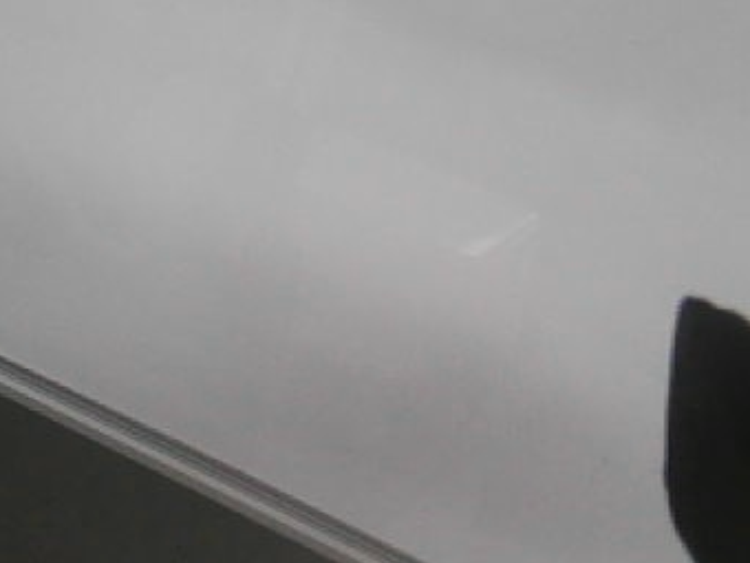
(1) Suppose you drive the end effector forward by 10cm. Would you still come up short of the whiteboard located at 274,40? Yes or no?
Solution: yes
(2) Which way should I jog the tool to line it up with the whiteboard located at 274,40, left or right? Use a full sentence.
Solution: In the photo, the whiteboard located at 274,40 is found to the left of the gripper.
